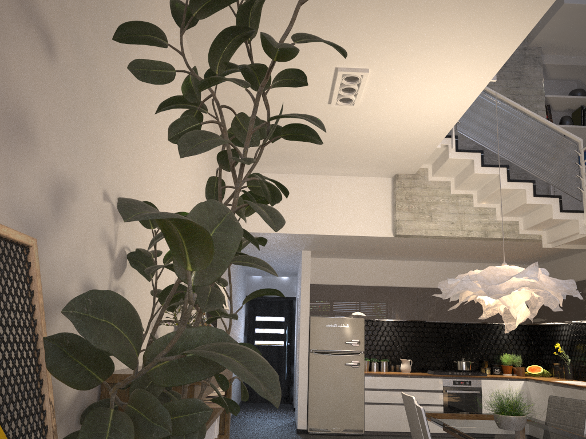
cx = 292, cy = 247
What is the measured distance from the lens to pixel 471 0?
3298 millimetres

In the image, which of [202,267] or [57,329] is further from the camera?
[57,329]

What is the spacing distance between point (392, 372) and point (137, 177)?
6.35 m

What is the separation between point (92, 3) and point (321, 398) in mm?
6426

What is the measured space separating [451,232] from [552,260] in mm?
2705

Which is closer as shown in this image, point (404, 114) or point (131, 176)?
point (131, 176)

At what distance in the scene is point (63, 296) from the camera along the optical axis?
6.00 ft

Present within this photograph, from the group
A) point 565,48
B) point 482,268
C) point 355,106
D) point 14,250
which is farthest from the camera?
point 482,268

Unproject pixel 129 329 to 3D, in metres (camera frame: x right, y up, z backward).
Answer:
(-0.31, -0.15, -0.95)

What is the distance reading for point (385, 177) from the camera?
686cm

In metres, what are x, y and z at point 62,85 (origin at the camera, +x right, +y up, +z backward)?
(-0.80, 0.56, -1.76)

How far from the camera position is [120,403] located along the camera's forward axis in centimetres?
125

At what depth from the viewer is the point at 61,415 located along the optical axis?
1841 millimetres

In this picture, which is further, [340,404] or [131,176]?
[340,404]

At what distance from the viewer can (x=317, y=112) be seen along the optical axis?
196 inches

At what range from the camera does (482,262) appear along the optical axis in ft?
27.9

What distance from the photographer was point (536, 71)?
7009 mm

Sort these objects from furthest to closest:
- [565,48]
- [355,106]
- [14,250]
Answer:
[565,48]
[355,106]
[14,250]

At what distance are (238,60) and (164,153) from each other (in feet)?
4.23

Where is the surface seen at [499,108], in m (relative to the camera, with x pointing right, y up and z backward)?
(2.41, 1.63, -5.93)

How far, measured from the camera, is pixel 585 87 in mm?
7427

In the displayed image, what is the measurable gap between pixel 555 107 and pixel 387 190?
2.95m

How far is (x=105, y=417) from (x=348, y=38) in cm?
339
